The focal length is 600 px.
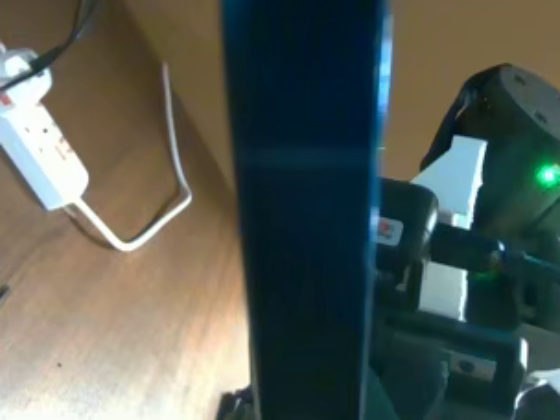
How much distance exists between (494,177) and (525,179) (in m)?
0.012

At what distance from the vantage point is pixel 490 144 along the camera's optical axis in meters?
0.231

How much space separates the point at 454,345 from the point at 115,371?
49.0 cm

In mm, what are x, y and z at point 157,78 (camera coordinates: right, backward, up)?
(-186, -933, 203)

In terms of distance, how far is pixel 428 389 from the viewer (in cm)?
19.2

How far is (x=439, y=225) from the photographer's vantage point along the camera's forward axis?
0.583 feet

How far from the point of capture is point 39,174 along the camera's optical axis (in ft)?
1.949

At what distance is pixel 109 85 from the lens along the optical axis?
796 mm

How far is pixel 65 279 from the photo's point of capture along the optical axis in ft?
1.979

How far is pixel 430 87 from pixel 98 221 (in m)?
0.501

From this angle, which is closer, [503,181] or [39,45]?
[503,181]

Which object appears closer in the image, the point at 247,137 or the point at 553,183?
the point at 247,137

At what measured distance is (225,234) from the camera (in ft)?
3.160

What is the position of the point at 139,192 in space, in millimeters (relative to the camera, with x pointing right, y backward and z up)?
(-175, -775, 23)

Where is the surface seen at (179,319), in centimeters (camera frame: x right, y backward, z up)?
(-12.2, -76.2, -13.5)

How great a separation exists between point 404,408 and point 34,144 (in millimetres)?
498

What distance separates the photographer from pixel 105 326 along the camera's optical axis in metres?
0.633

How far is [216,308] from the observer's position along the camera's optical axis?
2.801ft

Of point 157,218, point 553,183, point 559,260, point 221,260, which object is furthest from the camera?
point 221,260

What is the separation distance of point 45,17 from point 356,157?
0.758 m

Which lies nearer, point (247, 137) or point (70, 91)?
point (247, 137)

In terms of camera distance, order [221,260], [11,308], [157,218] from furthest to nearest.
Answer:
1. [221,260]
2. [157,218]
3. [11,308]

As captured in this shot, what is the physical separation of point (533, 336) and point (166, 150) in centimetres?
67.9
